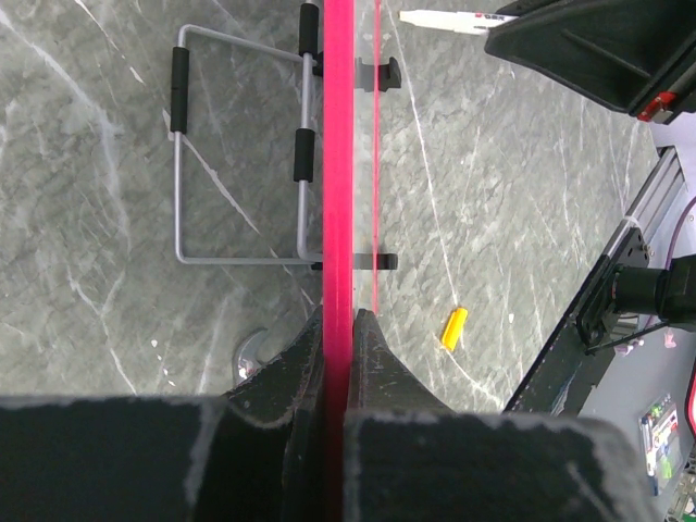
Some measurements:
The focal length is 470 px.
(1) What's the range from the camera to the point at column 656, row 103?
Solution: 22.5 centimetres
(2) What's the range from the camera to the point at column 489, row 123?
Solution: 48.0 centimetres
(3) What's the range from the camera to the point at column 497, row 339?
Solution: 49.9 centimetres
(4) What's the range from the camera to the point at column 26, row 224?
Solution: 26.4 centimetres
